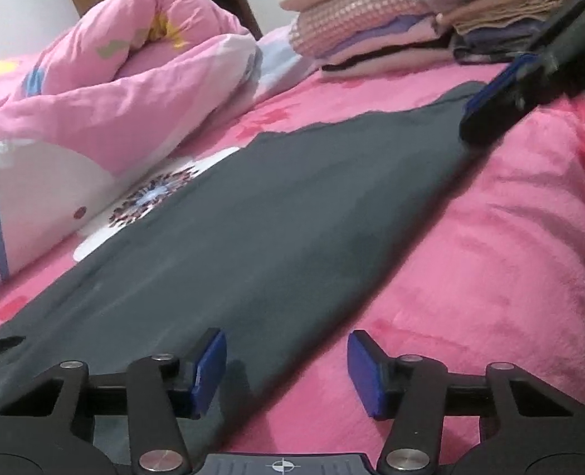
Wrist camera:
**Question:** So is the pink bedspread at [517, 255] further from the camera than 400 millimeters, would you say?
**Answer:** no

**Question:** Is the separation between the spot at pixel [18, 81] and the camera under 400 millimeters?
**Answer:** no

**Question:** Measure the straight-line distance from the spot at pixel [18, 81] to the pink bedspread at [517, 255]. Roughly is fine. Reply in plain English.
**Answer:** The distance of the spot at pixel [18, 81] from the pink bedspread at [517, 255] is about 892 millimeters.

